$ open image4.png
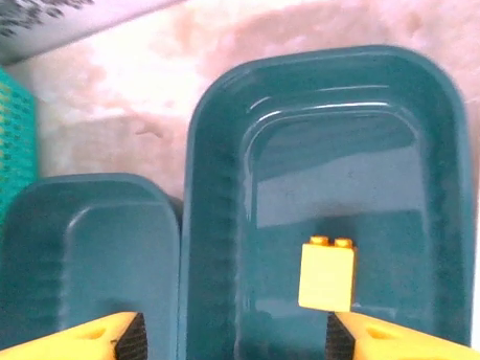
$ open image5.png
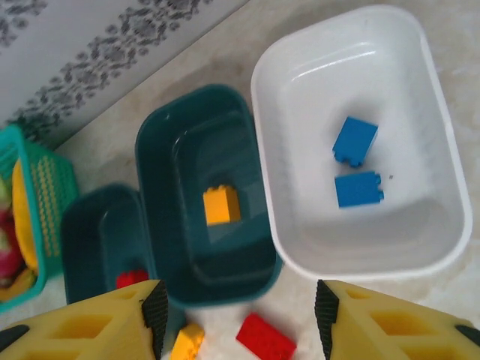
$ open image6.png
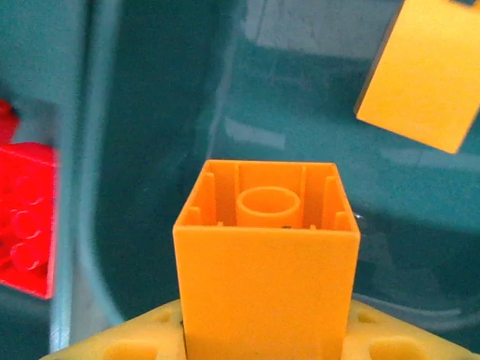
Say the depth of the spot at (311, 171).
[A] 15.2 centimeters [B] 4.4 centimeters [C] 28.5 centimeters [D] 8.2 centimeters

[D]

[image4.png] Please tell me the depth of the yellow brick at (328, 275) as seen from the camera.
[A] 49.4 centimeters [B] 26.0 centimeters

[B]

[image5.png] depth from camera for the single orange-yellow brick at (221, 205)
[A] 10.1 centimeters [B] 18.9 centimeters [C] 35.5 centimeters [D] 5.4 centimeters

[C]

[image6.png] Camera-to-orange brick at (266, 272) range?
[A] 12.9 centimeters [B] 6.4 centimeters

[B]

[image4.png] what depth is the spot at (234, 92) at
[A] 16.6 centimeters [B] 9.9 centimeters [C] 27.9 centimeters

[C]

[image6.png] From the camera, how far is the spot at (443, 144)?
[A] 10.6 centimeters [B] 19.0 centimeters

[A]

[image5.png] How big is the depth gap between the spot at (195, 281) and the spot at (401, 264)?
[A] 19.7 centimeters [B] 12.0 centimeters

[B]

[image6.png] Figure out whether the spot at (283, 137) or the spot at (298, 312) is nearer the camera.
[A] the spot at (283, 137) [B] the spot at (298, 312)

[B]

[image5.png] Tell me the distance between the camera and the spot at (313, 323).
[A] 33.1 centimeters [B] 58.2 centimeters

[A]

